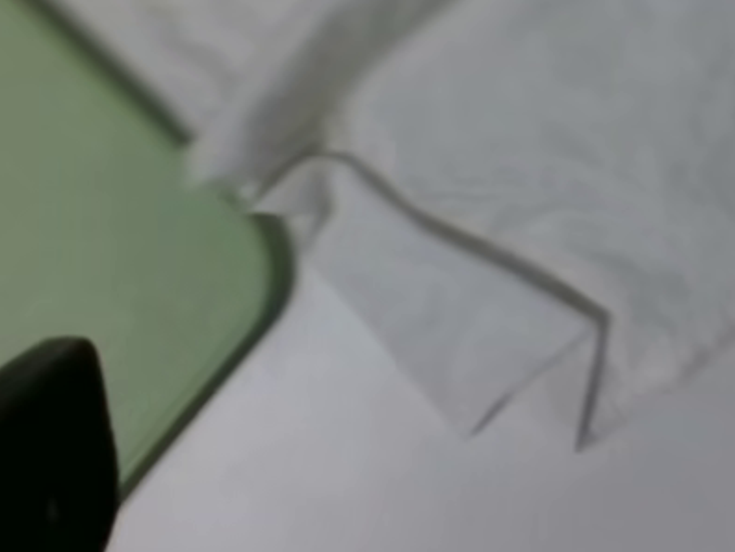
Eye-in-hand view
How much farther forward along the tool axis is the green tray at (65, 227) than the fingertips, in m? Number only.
0.297
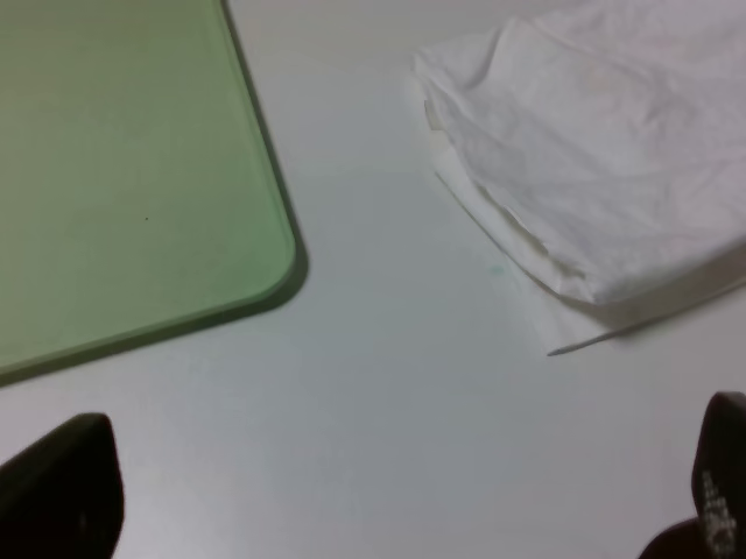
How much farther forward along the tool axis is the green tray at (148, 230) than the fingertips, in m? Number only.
0.313
